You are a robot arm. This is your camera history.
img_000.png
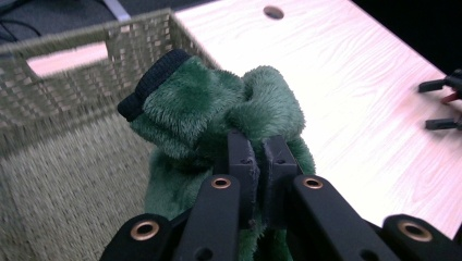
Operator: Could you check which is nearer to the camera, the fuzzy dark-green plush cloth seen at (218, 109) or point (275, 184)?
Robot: point (275, 184)
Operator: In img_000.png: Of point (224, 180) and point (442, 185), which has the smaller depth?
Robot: point (224, 180)
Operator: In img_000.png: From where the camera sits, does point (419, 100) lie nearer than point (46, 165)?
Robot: no
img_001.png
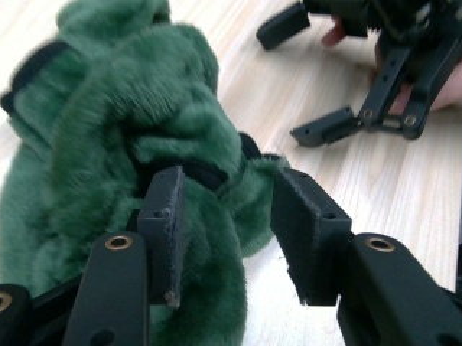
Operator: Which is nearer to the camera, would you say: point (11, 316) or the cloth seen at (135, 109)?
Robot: point (11, 316)
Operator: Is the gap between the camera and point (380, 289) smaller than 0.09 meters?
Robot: yes
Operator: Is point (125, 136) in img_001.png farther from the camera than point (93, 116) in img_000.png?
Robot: no
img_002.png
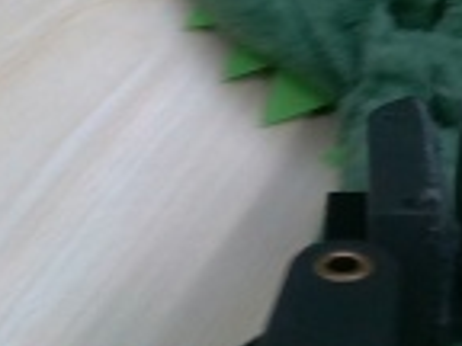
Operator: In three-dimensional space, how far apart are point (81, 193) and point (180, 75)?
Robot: ~0.047 meters
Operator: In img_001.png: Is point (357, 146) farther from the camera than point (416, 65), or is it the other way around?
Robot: point (357, 146)
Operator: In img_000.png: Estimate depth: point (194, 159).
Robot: ~0.128 meters
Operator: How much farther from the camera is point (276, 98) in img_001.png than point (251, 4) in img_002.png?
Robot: 0.036 meters
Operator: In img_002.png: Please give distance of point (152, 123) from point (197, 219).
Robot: ~0.033 meters
